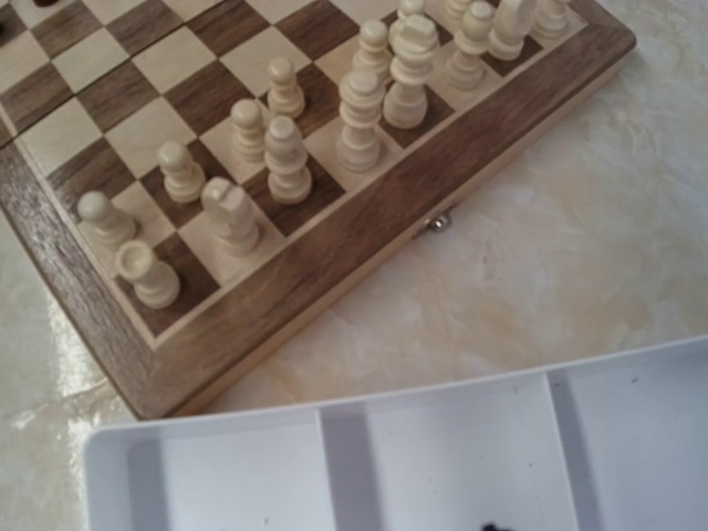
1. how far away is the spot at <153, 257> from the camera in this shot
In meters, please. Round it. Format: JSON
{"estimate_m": 0.18}
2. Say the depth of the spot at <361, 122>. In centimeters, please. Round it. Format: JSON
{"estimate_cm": 19}
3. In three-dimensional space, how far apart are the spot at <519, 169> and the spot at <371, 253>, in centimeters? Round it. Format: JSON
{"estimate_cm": 9}
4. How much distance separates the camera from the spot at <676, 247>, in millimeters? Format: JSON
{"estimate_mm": 243}
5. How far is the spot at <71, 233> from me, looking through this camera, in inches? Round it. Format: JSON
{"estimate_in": 8}
